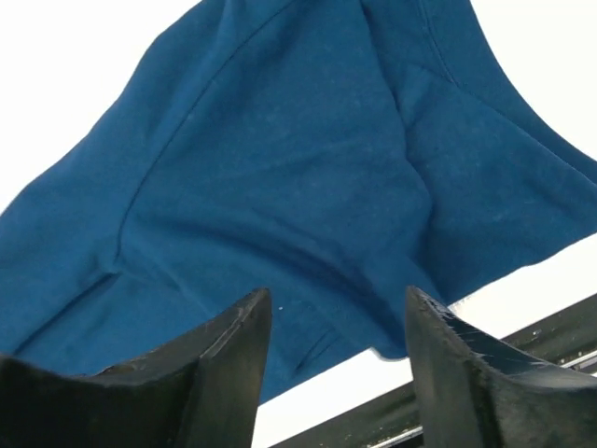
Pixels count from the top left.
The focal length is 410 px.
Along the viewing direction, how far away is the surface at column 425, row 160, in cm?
21.2 cm, roughly.
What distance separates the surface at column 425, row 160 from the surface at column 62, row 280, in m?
About 0.256 m.
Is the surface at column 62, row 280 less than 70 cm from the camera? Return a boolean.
True
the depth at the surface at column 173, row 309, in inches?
Estimated at 10.8 in.
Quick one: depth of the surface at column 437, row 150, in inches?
8.2 in or so.
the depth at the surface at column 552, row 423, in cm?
4.6 cm, roughly.
